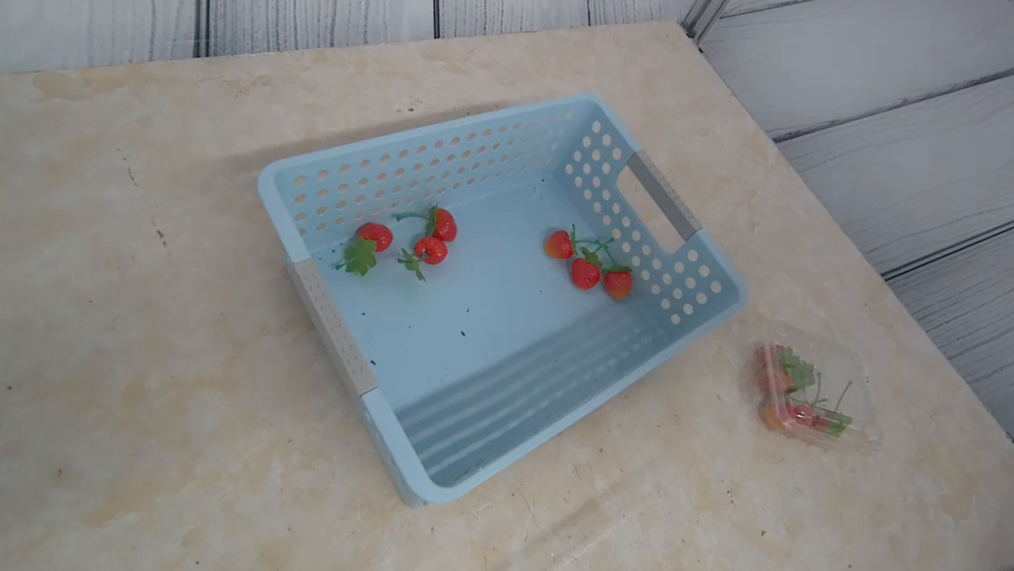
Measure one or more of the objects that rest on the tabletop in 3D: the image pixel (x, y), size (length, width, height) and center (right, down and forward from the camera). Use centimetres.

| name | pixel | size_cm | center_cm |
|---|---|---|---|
| light blue plastic basket | [455, 376] | [34.5, 21.0, 8.2] | [2.1, -1.3, 38.0] |

